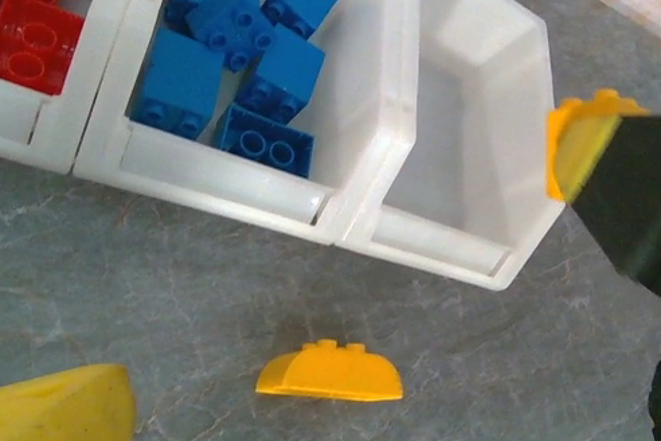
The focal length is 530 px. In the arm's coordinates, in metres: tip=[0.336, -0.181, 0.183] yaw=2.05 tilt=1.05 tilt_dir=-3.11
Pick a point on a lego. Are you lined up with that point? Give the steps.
Lego: at (302, 0)
Where the gripper would land, going straight down: (147, 419)
Error right in the picture ≈ 0.035 m
Error up in the picture ≈ 0.220 m
Picture right, in the arm's axes = (cos(yaw), sin(yaw)) = (cos(2.05), sin(2.05)) = (-0.461, 0.887)
Picture up, in the arm's axes = (-sin(yaw), cos(yaw)) = (-0.887, -0.461)
Move = error right × picture right + error up × picture up = 0.035 × (-0.461, 0.887) + 0.220 × (-0.887, -0.461) = (-0.211, -0.070) m
Goal = tip + move = (0.336, -0.181) + (-0.211, -0.070) = (0.125, -0.251) m
Distance to move = √((-0.211)² + (-0.070)²) = 0.222 m
Lined up (within 0.02 m)? 0.222 ≥ 0.02, so no
